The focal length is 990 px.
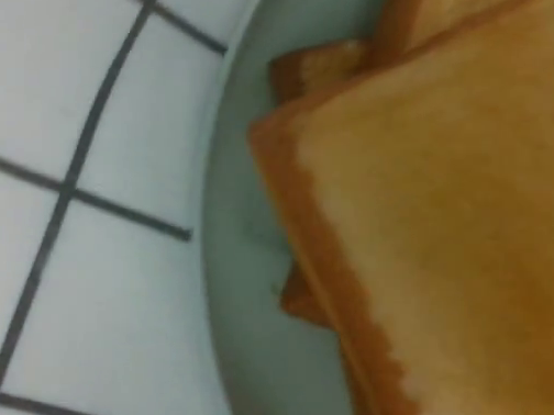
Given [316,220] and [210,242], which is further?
[210,242]

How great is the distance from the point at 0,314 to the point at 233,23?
77 mm

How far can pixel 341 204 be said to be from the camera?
0.587 ft

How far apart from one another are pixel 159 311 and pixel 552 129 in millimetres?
87

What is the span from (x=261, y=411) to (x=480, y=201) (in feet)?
0.218

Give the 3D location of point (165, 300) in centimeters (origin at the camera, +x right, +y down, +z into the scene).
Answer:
(-2.3, 1.9, 20.6)

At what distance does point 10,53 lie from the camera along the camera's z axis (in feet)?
0.624

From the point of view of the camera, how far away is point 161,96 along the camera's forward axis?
206mm

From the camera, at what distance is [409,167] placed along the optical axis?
17.9 centimetres

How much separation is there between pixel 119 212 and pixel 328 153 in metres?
0.048

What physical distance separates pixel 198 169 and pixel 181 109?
0.014 metres

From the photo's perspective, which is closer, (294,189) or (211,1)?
(294,189)

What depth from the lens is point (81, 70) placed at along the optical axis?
198 millimetres

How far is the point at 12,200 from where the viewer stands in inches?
7.52

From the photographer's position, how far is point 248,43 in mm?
205

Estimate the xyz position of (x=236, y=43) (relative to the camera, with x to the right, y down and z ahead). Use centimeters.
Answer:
(-0.8, -3.3, 19.9)

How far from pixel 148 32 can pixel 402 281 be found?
0.074m

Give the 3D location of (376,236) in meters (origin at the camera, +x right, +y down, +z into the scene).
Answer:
(0.018, 0.005, 0.180)

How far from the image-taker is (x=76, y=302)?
7.75 inches

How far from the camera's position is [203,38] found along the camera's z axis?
0.693ft

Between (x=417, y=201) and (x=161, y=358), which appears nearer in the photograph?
(x=417, y=201)
